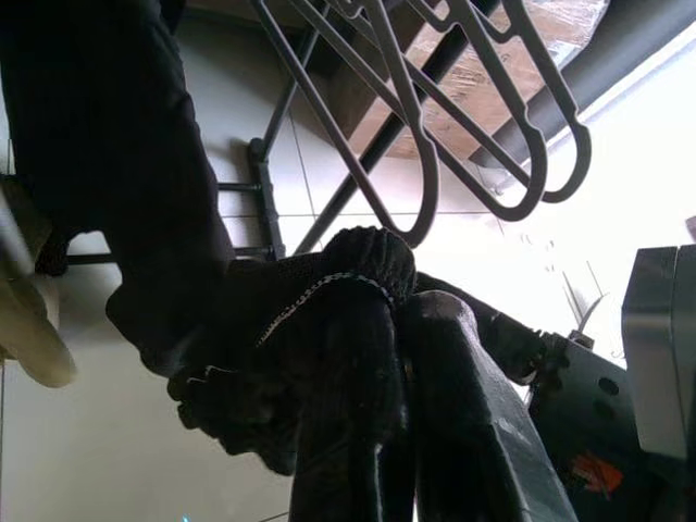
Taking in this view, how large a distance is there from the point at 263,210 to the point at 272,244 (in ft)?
0.277

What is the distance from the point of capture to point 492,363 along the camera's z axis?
7.2cm

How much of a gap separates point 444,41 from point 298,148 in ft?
2.076

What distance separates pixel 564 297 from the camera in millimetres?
1149

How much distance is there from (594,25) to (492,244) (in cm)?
50.9

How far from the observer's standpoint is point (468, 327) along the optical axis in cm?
7.9

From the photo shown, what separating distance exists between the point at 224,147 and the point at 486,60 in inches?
28.62

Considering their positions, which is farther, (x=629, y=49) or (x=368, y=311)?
(x=629, y=49)

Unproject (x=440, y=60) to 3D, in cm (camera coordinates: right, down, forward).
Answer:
(8.4, -17.7, 38.5)

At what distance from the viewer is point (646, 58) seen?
94.9 centimetres

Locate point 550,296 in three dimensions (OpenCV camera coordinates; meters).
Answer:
(0.529, 0.088, 1.128)

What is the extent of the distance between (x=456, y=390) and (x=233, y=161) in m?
0.904

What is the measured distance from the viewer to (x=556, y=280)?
1.160 metres

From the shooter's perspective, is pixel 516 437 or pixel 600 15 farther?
pixel 600 15

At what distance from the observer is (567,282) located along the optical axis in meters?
1.169

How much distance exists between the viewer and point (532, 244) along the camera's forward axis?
117.1cm

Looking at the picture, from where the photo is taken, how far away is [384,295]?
8.7cm

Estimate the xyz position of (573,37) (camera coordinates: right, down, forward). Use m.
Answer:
(0.469, -0.460, 0.893)

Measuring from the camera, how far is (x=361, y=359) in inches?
2.64

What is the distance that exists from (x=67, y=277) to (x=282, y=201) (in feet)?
1.334
